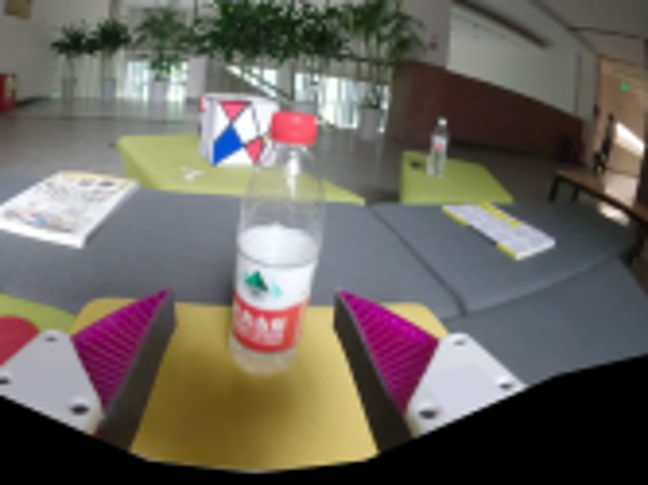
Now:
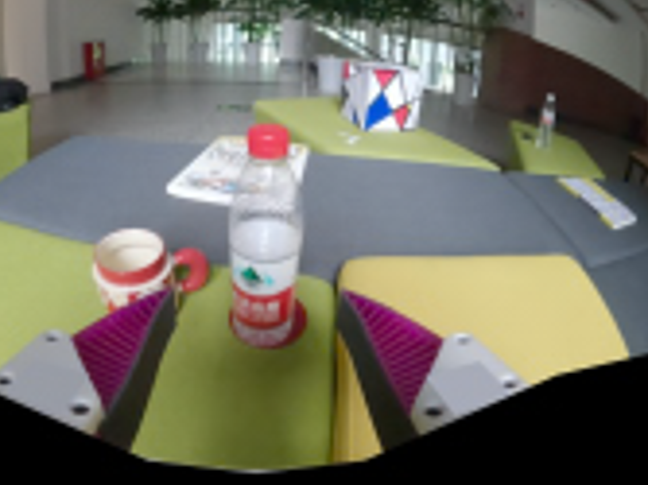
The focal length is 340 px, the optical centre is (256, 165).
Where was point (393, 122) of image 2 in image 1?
[246, 156]
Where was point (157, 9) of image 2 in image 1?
[70, 44]
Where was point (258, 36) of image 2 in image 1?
[166, 74]
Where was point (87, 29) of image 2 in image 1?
[1, 60]
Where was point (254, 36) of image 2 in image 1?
[162, 74]
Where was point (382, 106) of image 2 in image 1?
[231, 140]
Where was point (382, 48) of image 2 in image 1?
[294, 87]
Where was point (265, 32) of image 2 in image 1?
[174, 71]
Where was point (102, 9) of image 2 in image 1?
[18, 40]
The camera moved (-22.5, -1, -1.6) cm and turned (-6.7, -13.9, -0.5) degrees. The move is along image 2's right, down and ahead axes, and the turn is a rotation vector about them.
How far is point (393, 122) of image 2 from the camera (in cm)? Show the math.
Match in image 1: (246, 156)
Lens distortion: too large to triangulate
Depth ≈ 106.0 cm
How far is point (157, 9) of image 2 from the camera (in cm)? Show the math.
Match in image 1: (70, 44)
Lens distortion: too large to triangulate
Depth ≈ 566.9 cm
